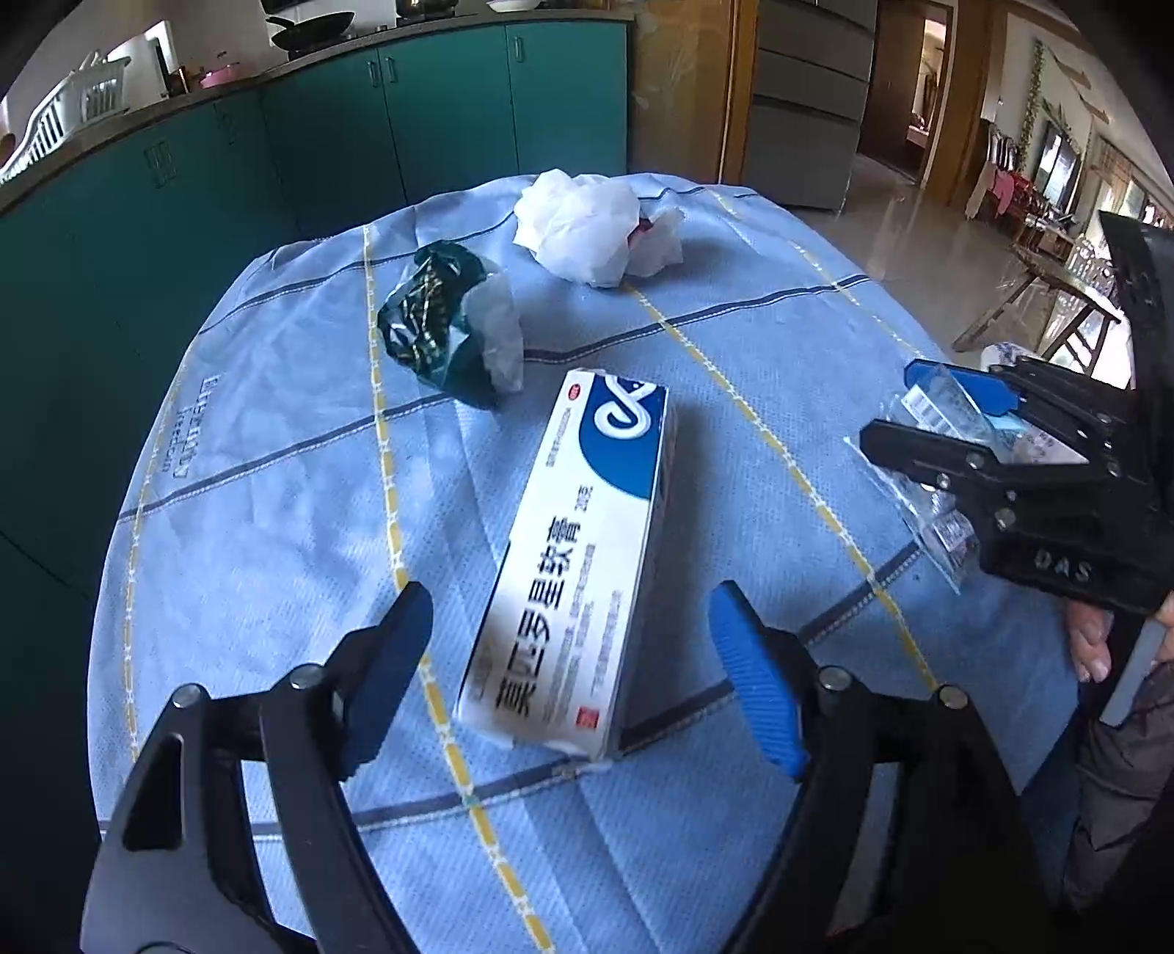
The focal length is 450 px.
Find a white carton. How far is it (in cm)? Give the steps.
Position in the image: (580, 566)
Edge pixels: (505, 548), (646, 579)
Span in pixels = √((646 − 505)² + (579 − 548)²) = 144 px
Physical span ≈ 4.1 cm
Depth = focal length × physical span / span in pixels = 450 × 4.1 / 144 = 12.8 cm
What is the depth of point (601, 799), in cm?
10.6
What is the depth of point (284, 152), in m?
1.014
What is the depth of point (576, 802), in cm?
10.5
